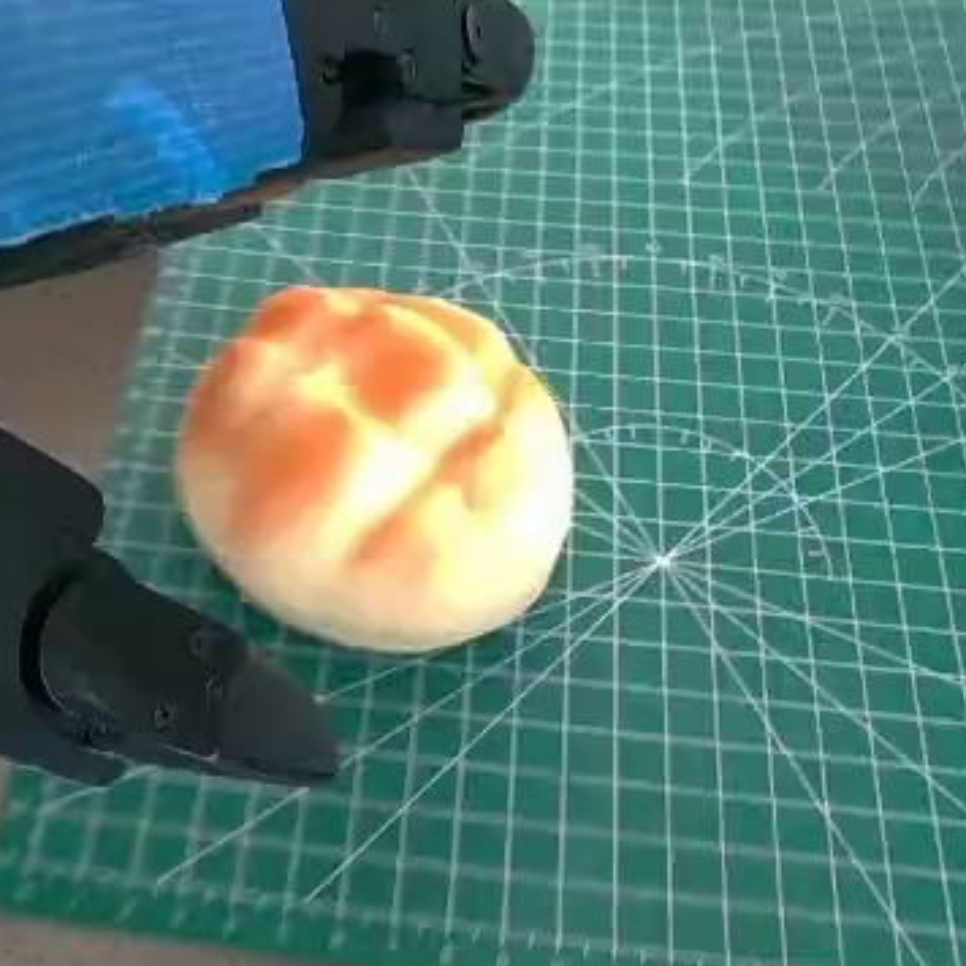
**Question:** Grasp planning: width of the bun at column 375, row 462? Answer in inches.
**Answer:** approximately 2.8 inches

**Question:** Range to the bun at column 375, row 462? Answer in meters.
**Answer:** approximately 0.180 meters

